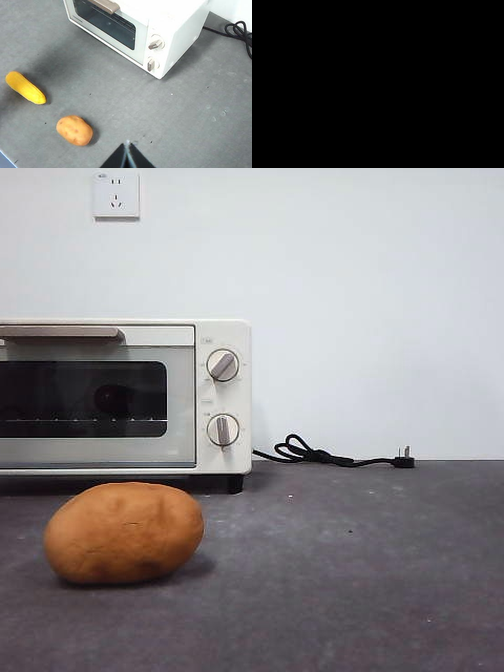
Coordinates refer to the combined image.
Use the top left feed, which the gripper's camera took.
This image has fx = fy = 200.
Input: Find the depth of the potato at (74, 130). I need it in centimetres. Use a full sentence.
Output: In this image, the depth of the potato at (74, 130) is roughly 47.7 cm.
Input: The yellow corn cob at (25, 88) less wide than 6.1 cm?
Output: yes
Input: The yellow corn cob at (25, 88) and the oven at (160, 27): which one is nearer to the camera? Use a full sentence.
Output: Of the yellow corn cob at (25, 88) and the oven at (160, 27), nearest the camera position is the oven.
